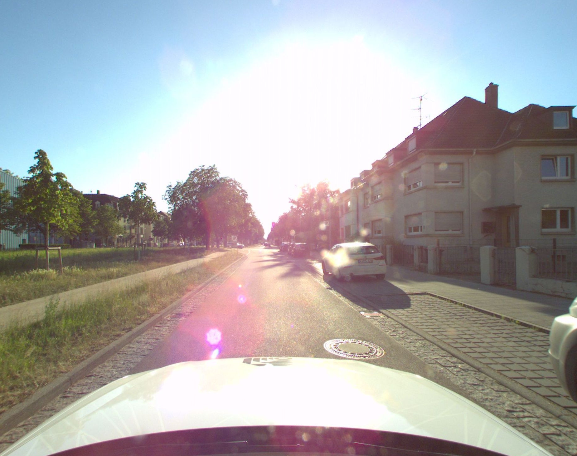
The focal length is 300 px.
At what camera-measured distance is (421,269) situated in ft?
47.1

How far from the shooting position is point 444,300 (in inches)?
309

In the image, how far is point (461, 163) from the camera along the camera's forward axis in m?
20.3

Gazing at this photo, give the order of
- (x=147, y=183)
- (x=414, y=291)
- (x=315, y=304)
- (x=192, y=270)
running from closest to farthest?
(x=315, y=304), (x=414, y=291), (x=192, y=270), (x=147, y=183)

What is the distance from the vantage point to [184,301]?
7.71 metres

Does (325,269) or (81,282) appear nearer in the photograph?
(81,282)

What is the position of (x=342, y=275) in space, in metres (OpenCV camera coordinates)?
(2.02, 1.79, 11.59)

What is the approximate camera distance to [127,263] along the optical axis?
16.0 m

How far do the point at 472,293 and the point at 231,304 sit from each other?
6.31 meters

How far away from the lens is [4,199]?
3848cm

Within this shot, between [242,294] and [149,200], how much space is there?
1365 centimetres

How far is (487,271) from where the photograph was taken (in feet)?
33.5

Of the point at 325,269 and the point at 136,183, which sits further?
the point at 136,183

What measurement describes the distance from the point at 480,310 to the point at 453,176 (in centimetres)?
1570

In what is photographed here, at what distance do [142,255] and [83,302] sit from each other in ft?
54.5

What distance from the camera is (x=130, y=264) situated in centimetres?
1552

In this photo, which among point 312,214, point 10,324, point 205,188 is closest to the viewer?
point 10,324

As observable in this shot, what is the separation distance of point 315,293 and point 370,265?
10.5ft

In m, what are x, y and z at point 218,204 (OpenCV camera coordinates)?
(-9.12, -2.96, 38.74)

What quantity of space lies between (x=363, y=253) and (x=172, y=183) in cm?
3342

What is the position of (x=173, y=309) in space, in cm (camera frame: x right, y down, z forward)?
(-268, 186, 673)

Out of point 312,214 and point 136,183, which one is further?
point 312,214

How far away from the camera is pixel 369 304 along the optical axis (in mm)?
7563
